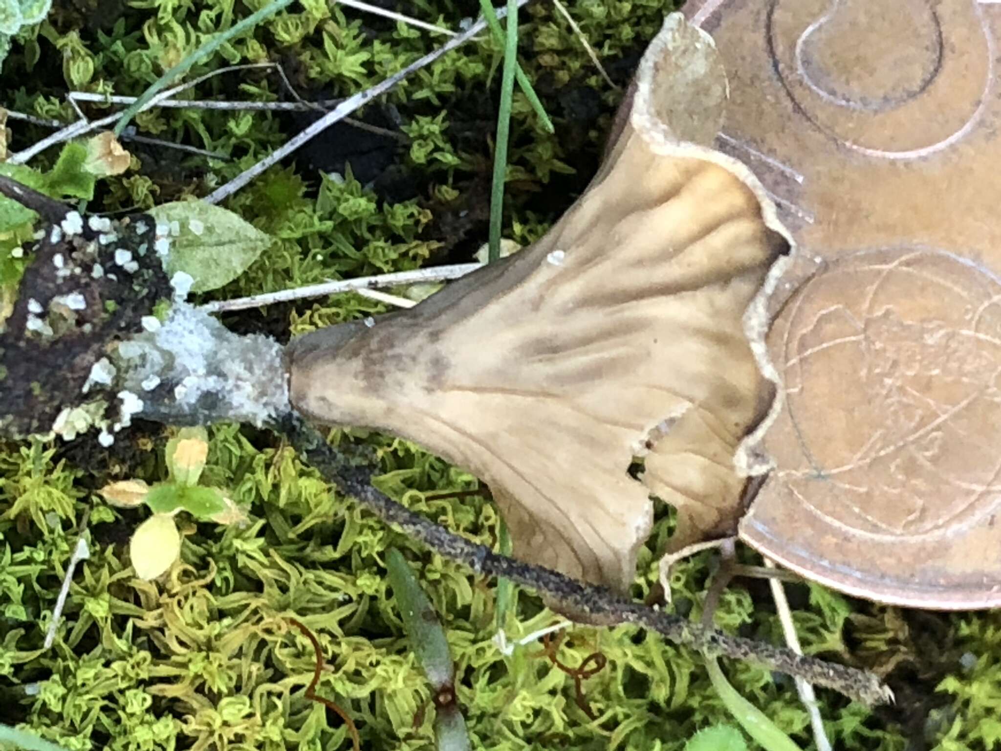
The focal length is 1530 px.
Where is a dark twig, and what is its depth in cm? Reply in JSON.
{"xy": [563, 585], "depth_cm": 4.0}
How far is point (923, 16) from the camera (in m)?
0.05
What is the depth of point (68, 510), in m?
0.05
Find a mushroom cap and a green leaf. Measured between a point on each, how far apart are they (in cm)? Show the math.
Mushroom cap: at (590, 342), depth ≈ 3.8 cm
Green leaf: at (421, 623), depth ≈ 4.9 cm
Offset across the image ≈ 1.0 cm
Depth offset = 4.9 − 3.8 = 1.1 cm
Distance = √(offset across the image² + depth offset²) = √(1.0² + 1.1²) = 1.5 cm
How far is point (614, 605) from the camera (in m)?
0.04
